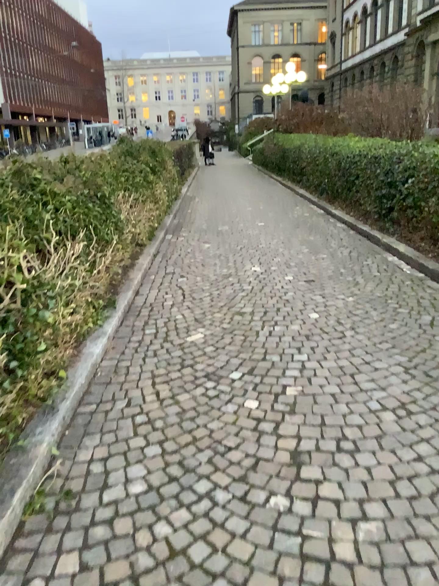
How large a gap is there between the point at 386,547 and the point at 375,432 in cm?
71

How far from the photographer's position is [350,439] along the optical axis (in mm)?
2357

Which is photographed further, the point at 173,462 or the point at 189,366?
the point at 189,366

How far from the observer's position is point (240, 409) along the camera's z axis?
267 cm

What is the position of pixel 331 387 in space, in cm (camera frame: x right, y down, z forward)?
(67, 59, 286)

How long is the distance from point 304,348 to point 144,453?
4.85ft

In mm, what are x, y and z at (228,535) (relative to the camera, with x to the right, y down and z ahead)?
(38, 941, 1827)

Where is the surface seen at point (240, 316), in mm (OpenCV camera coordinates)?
(181, 246, 4055)

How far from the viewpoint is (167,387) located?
9.77 feet

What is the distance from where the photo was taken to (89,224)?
412 centimetres

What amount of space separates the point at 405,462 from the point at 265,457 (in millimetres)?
627

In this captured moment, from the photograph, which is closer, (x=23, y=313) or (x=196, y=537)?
(x=196, y=537)

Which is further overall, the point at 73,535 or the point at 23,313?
the point at 23,313

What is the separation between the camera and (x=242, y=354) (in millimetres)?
3361

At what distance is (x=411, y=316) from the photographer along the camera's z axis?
12.8 ft

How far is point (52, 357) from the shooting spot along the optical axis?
2.88 metres

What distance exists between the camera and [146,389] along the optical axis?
117 inches

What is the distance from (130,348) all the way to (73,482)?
1490 millimetres

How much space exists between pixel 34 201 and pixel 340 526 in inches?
99.9

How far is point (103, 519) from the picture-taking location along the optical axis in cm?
195

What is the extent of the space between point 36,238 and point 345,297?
2664 mm

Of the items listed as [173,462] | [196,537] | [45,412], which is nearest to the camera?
[196,537]

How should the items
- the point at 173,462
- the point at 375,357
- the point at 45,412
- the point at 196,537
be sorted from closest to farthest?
the point at 196,537
the point at 173,462
the point at 45,412
the point at 375,357
